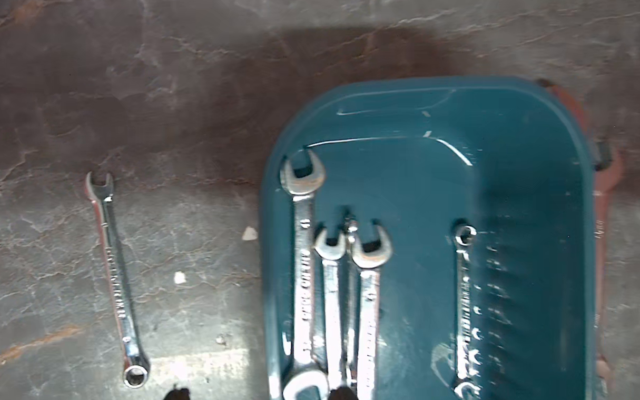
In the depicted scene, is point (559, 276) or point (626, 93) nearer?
point (559, 276)

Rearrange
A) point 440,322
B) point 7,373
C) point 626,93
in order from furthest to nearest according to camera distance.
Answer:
point 626,93
point 440,322
point 7,373

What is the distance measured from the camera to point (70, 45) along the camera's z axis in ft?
0.584

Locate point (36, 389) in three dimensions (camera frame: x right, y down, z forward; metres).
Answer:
(-0.164, 0.103, 0.178)

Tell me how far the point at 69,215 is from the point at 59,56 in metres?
0.084

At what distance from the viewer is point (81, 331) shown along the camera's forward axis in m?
0.185

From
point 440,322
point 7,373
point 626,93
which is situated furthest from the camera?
point 626,93

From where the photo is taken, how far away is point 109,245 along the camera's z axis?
0.187 m

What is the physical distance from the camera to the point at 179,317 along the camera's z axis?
0.202m

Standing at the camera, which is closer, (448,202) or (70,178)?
(70,178)

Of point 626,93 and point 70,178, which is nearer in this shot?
point 70,178

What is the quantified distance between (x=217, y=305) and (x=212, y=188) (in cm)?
6.7

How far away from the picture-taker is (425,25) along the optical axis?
245 mm

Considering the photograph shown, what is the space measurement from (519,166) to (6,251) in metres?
0.295

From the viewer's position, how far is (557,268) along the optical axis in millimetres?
215

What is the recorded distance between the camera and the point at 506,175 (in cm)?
23.7

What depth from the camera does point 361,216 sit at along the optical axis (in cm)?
23.4

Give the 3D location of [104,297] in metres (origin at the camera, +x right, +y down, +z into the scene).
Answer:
(-0.127, 0.054, 0.188)

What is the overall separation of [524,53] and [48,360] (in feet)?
1.160

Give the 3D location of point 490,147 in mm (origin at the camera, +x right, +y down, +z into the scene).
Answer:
(99, -30, 235)

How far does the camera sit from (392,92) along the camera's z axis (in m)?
0.167

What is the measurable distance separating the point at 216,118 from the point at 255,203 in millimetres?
54

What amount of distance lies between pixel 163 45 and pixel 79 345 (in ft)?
0.562
